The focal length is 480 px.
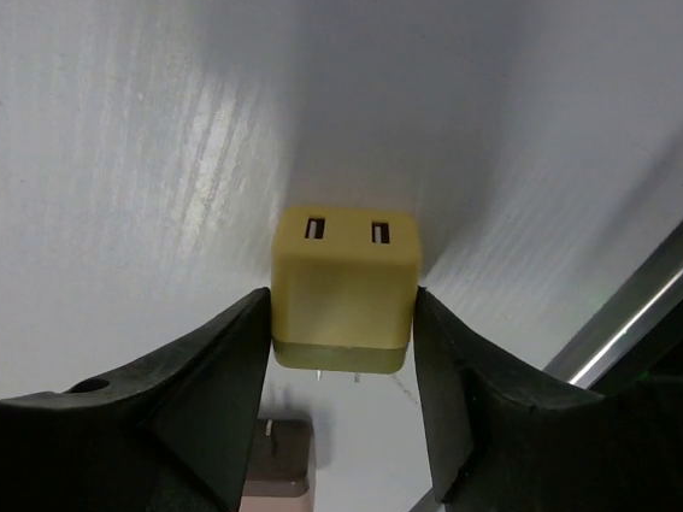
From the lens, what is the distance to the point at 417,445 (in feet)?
0.70

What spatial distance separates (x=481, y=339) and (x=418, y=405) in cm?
10.5

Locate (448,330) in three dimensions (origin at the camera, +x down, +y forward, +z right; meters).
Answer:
(0.017, 0.106, 0.024)

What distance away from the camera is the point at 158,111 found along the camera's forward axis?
0.13 metres

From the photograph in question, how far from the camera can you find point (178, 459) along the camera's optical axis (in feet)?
0.27

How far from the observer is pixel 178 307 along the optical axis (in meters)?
0.17

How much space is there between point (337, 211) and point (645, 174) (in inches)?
3.48

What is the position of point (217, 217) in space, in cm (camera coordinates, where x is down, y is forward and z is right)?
(-1.2, 14.5, -3.8)

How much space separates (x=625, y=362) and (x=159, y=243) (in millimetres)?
168

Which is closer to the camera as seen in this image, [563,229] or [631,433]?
[631,433]

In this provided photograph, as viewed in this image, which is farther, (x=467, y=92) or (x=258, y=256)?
(x=258, y=256)

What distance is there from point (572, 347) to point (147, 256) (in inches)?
6.07

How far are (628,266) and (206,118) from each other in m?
0.14

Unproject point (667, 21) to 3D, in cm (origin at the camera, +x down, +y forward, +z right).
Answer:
(-5.5, 10.7, 7.7)

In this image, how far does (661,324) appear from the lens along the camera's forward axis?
6.24 inches

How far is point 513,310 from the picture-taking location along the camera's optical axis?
0.16 m

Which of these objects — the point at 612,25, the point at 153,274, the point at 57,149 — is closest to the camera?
the point at 612,25

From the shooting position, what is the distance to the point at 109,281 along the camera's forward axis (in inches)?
6.40

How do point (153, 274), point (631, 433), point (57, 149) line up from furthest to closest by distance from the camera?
point (153, 274)
point (57, 149)
point (631, 433)

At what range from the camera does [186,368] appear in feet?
0.29

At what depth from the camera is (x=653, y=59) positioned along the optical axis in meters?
0.11

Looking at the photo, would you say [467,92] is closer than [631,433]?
No
